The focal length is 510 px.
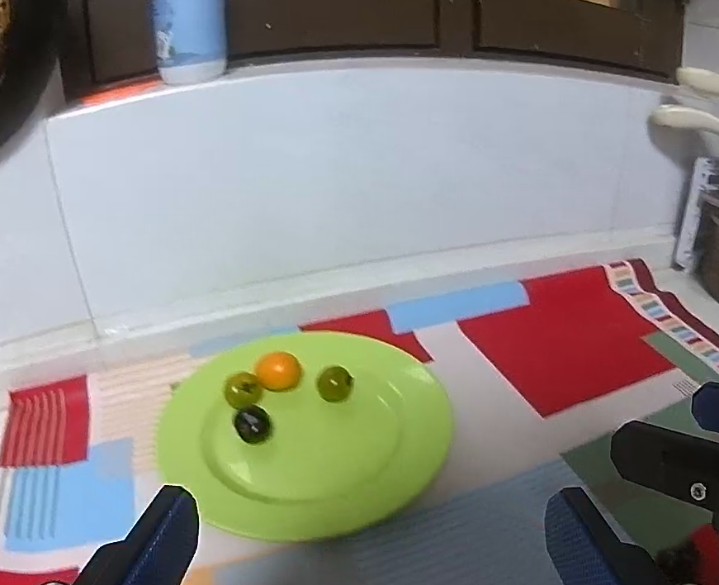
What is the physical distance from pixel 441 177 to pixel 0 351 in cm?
45.5

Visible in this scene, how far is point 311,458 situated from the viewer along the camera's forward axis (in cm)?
34.4

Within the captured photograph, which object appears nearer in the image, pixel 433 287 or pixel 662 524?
pixel 662 524

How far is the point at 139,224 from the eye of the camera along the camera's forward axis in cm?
40.0

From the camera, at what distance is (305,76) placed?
0.392 metres

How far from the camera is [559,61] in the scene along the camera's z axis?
52.2 cm

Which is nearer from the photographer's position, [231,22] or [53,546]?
[53,546]

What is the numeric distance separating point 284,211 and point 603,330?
1.108 feet

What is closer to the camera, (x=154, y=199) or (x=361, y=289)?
(x=154, y=199)

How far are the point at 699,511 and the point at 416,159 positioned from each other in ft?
1.242

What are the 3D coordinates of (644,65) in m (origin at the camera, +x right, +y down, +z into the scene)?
(0.377, -0.320, 0.560)

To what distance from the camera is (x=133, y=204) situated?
0.390 meters

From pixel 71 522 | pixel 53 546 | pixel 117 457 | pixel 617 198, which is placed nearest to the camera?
pixel 53 546

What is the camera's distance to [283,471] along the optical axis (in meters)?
0.332

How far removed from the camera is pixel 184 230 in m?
0.417

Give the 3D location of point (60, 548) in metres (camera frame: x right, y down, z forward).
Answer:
(-0.206, 0.166, 0.269)

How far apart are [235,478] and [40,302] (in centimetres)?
24.7

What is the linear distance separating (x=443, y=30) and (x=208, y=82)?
0.250 m

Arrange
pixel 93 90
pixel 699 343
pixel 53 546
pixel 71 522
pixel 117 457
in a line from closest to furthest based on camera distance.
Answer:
pixel 53 546, pixel 71 522, pixel 117 457, pixel 93 90, pixel 699 343

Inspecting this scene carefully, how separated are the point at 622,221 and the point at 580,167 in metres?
0.115

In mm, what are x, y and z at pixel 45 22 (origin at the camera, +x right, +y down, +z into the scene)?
(-229, -207, 284)

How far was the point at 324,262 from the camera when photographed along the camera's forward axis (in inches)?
18.72

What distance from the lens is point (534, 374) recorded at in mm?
424
